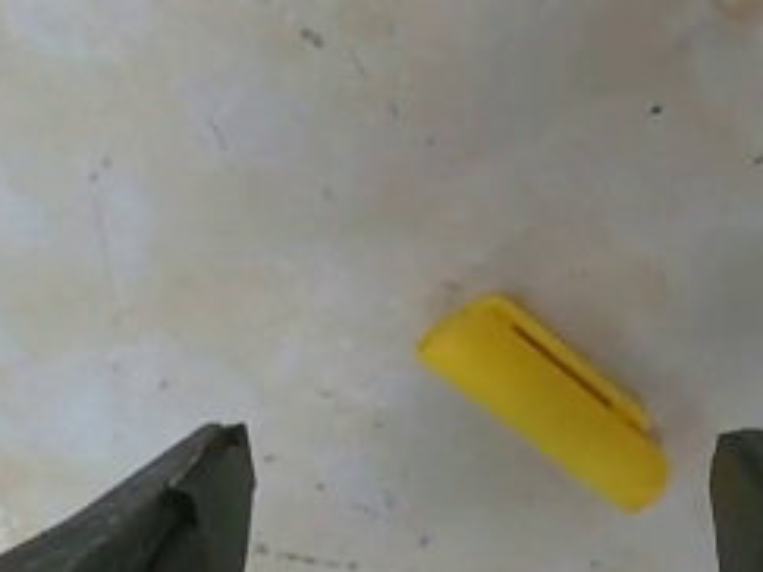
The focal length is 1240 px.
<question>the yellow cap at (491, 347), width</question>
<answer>1.4 cm</answer>
